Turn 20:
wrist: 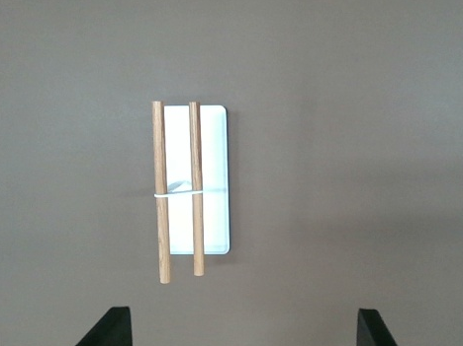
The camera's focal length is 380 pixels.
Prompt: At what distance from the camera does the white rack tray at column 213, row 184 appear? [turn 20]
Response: 0.622 metres

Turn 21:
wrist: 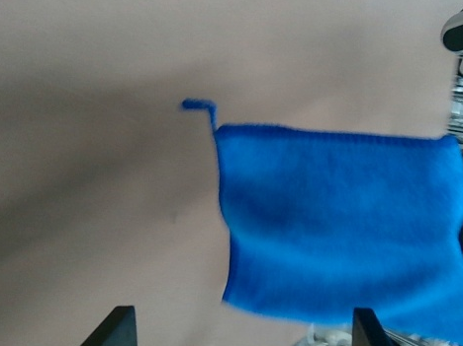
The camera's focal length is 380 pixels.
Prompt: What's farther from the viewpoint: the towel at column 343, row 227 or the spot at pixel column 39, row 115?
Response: The spot at pixel column 39, row 115

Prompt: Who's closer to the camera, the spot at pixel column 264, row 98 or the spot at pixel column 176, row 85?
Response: The spot at pixel column 176, row 85

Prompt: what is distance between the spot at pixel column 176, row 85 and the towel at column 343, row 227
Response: 0.361 metres

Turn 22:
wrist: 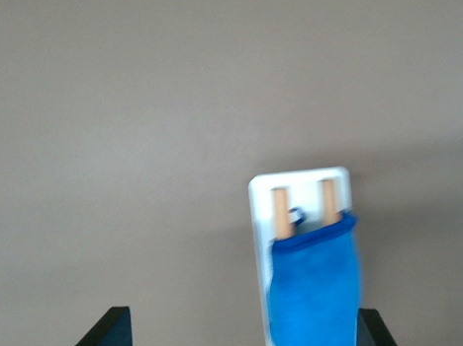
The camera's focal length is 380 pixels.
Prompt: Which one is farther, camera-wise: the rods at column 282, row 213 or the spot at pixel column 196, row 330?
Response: The spot at pixel column 196, row 330

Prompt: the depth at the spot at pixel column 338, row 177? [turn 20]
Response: 0.604 metres

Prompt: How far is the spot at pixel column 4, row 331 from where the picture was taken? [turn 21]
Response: 0.422 metres

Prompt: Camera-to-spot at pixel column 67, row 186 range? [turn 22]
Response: 0.464 metres

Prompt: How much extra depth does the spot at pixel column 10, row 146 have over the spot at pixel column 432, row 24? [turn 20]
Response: 0.091 metres

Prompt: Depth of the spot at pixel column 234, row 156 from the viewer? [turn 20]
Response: 0.620 metres

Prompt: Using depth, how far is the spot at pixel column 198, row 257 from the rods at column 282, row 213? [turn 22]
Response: 0.181 metres

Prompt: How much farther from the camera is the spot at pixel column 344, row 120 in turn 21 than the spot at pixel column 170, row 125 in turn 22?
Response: 0.413 metres

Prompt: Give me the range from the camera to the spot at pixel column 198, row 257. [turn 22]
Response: 0.445 metres

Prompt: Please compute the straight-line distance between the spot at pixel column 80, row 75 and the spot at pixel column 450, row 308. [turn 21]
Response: 0.398 metres

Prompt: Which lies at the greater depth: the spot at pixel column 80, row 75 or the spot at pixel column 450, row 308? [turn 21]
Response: The spot at pixel column 80, row 75

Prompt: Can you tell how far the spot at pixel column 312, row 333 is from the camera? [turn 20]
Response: 0.632 metres

